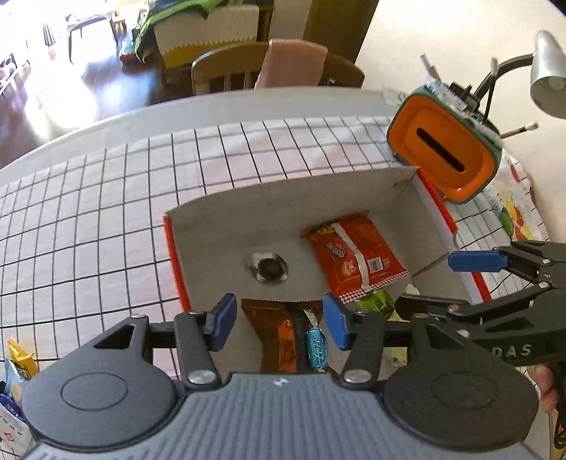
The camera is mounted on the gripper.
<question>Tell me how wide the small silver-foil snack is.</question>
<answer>Something like 0.043 m.</answer>
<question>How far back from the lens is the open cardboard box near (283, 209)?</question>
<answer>It's roughly 0.259 m from the lens.</answer>
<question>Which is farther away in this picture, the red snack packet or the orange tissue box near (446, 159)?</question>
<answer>Probably the orange tissue box.</answer>
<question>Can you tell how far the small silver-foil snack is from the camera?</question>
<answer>Somewhere near 0.291 m.</answer>
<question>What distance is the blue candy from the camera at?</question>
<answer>I'd say 0.203 m.</answer>
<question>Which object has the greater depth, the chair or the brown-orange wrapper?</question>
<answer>The chair is further.</answer>
